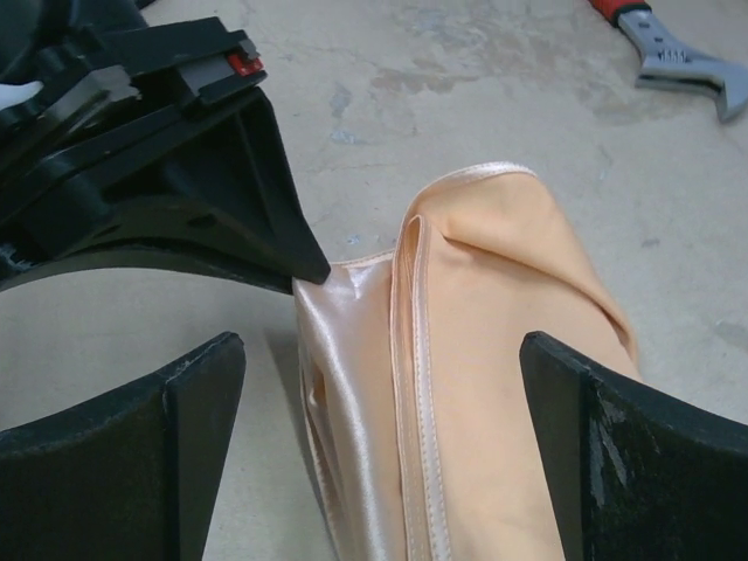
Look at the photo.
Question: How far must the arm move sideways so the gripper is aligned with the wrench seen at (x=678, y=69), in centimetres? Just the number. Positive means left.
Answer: -19.1

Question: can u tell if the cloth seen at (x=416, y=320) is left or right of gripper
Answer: right

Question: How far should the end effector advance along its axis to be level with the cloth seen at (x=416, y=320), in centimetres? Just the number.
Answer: 5.0

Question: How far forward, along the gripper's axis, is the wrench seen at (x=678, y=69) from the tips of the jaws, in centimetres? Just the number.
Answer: 23.4

